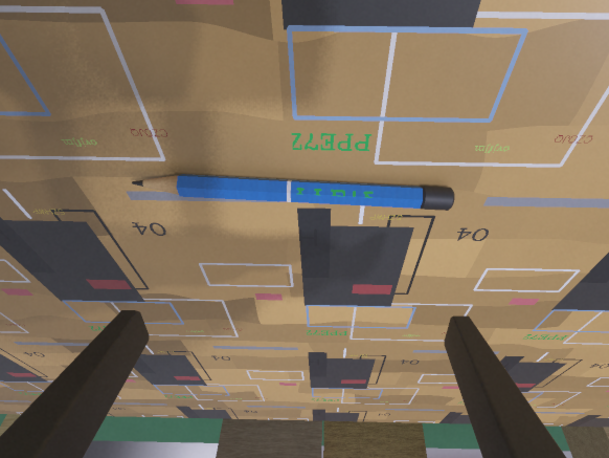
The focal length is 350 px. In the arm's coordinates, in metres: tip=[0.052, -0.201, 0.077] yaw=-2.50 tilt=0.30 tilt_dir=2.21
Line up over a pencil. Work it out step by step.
Pencil: at (303, 191)
Going straight down, the gripper lands at: (305, 202)
Error right in the picture ≈ -0.001 m
Error up in the picture ≈ 0.004 m
Picture right, in the arm's axes = (cos(yaw), sin(yaw)) = (cos(-2.50), sin(-2.50)) = (-0.801, -0.598)
Picture up, in the arm's axes = (-sin(yaw), cos(yaw)) = (0.598, -0.801)
Move = error right · picture right + error up · picture up = -0.001 · (-0.801, -0.598) + 0.004 · (0.598, -0.801) = (0.003, -0.003) m
Target = tip + move = (0.052, -0.201) + (0.003, -0.003) = (0.055, -0.204) m
Length of the move = √(0.003² + (-0.003)²) = 0.004 m
Lined up before moving (within 0.02 m)? 0.004 < 0.02, so yes
